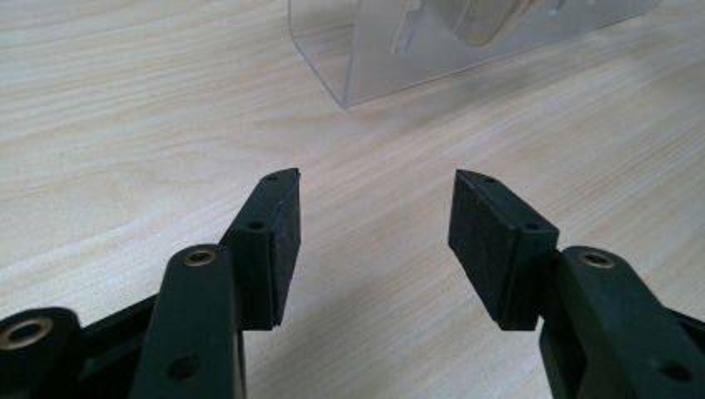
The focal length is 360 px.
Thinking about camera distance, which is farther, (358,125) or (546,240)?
(358,125)

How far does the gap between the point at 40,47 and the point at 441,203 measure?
0.701 ft

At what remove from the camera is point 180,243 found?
139 millimetres

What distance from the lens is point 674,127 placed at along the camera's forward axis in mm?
224

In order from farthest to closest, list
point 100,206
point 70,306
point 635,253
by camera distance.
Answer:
point 635,253, point 100,206, point 70,306

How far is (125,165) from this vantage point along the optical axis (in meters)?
0.153

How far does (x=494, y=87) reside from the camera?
218mm

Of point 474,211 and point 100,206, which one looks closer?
point 474,211

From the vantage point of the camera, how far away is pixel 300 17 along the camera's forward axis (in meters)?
0.204

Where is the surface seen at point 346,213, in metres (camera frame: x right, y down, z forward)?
(-0.003, 0.006, 0.157)

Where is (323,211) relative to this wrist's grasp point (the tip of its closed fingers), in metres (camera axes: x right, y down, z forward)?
(-0.017, 0.010, 0.048)

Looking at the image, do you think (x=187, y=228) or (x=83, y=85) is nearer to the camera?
(x=187, y=228)

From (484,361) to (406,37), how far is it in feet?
0.462

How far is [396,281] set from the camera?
144mm

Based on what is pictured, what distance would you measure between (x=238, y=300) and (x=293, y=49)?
0.175m

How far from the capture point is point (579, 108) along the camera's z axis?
0.720 ft

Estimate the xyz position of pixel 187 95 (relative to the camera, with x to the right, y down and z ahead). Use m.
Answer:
(-0.082, -0.052, 0.178)

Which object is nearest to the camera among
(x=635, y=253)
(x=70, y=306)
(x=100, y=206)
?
(x=70, y=306)

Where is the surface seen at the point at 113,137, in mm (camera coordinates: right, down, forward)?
(-106, -28, 159)

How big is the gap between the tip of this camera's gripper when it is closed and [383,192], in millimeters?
59

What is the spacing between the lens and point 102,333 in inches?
2.50

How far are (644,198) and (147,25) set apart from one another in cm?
28.6

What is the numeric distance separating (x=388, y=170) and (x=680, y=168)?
0.174 metres

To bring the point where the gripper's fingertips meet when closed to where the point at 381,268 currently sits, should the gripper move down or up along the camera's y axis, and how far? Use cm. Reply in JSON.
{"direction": "down", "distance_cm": 3.2}

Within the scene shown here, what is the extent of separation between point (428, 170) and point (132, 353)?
5.61 inches

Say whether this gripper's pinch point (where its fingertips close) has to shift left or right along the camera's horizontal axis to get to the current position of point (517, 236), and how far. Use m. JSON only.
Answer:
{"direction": "right", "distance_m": 0.030}

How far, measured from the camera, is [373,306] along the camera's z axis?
0.137 m
